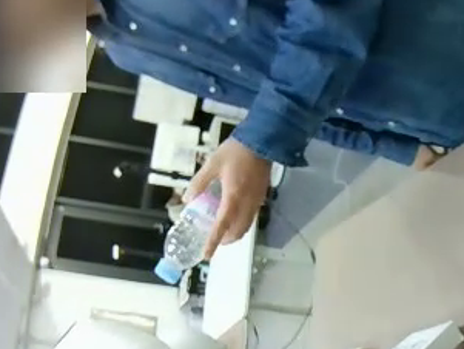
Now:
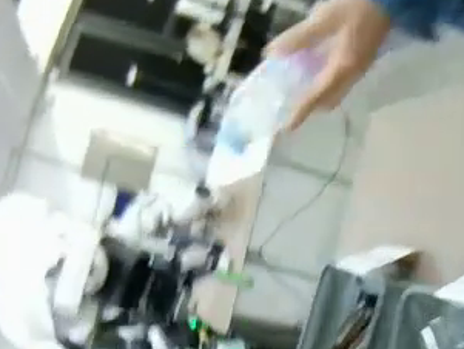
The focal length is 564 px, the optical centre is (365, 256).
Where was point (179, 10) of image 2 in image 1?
[151, 182]
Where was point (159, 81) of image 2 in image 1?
[146, 252]
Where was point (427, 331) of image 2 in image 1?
out of view
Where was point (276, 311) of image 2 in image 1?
out of view
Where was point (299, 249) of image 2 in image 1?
out of view
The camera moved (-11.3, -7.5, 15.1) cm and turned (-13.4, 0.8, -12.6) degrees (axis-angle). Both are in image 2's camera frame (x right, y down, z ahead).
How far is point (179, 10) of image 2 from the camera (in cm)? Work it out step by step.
Match in image 1: (151, 182)
Lens distortion: too large to triangulate
Estimated depth: about 506.2 cm
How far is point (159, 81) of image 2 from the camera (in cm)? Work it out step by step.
Match in image 1: (146, 252)
Lens distortion: too large to triangulate
Estimated depth: about 546.5 cm
